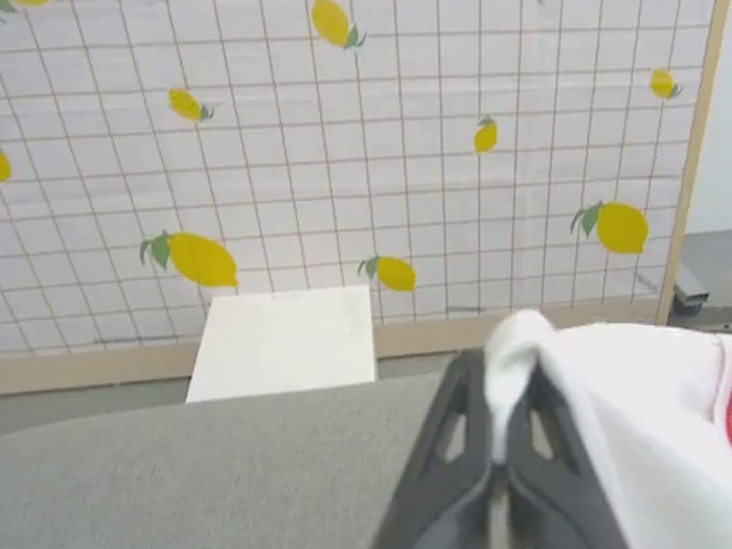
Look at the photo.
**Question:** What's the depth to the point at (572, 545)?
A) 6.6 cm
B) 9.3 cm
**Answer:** A

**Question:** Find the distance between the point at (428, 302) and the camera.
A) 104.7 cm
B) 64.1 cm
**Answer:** A

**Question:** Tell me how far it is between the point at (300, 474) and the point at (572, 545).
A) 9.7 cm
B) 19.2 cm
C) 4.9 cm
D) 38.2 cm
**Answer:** D

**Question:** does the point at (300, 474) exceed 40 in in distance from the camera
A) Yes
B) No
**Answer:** B

